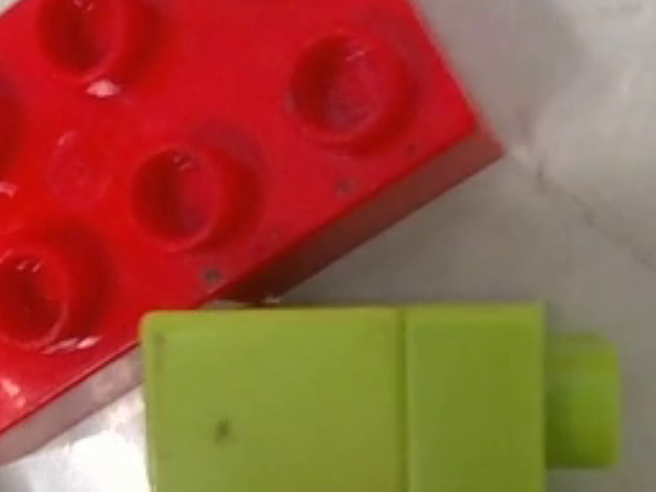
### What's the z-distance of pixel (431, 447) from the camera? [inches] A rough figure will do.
Approx. 3 inches.

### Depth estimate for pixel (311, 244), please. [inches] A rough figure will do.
Approx. 4 inches.

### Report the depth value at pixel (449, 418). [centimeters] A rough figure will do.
Approx. 7 centimeters.

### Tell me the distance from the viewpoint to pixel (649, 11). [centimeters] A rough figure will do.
Approx. 10 centimeters.

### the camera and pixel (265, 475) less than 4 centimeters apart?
No.

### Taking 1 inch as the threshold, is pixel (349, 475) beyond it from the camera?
Yes.

